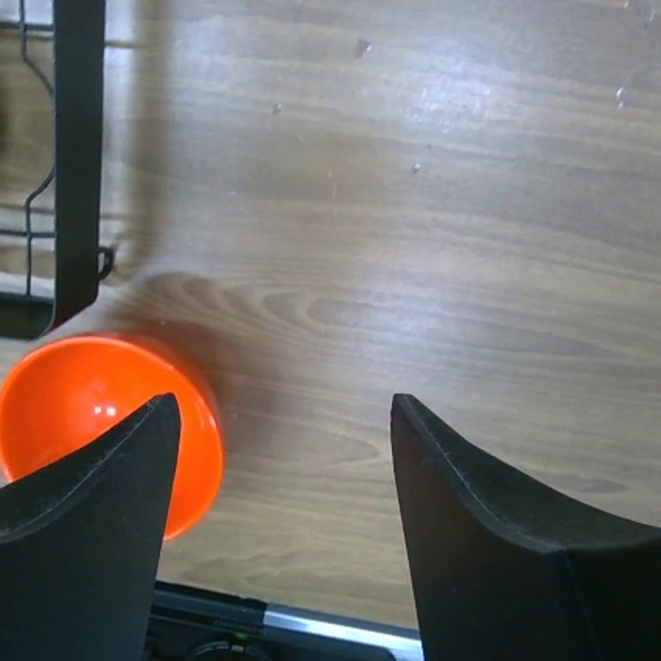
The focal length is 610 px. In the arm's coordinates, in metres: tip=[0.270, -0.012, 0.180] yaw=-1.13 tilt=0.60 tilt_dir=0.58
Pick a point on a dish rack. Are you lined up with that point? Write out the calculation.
Dish rack: at (39, 230)
Where the gripper would land if lowered vertically: (325, 276)
Offset right in the picture ≈ -0.147 m
Offset up in the picture ≈ 0.024 m
Picture right, in the arm's axes = (cos(yaw), sin(yaw)) = (cos(-1.13), sin(-1.13)) = (0.427, -0.904)
Picture up, in the arm's axes = (-sin(yaw), cos(yaw)) = (0.904, 0.427)
Move = offset right × picture right + offset up × picture up = -0.147 × (0.427, -0.904) + 0.024 × (0.904, 0.427) = (-0.041, 0.143) m
Target = tip + move = (0.270, -0.012) + (-0.041, 0.143) = (0.229, 0.131) m
Length of the move = √((-0.041)² + 0.143²) = 0.149 m
Lined up (within 0.02 m)? 0.149 ≥ 0.02, so no
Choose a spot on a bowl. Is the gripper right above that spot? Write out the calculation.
Bowl: at (80, 383)
Where the gripper would land if lowered vertically: (325, 276)
Offset right in the picture ≈ -0.123 m
Offset up in the picture ≈ -0.050 m
Picture right, in the arm's axes = (cos(yaw), sin(yaw)) = (cos(-1.13), sin(-1.13)) = (0.427, -0.904)
Picture up, in the arm's axes = (-sin(yaw), cos(yaw)) = (0.904, 0.427)
Move = offset right × picture right + offset up × picture up = -0.123 × (0.427, -0.904) + (-0.050) × (0.904, 0.427) = (-0.098, 0.090) m
Target = tip + move = (0.270, -0.012) + (-0.098, 0.090) = (0.172, 0.078) m
Length of the move = √((-0.098)² + 0.090²) = 0.133 m
Lined up (within 0.02 m)? 0.133 ≥ 0.02, so no
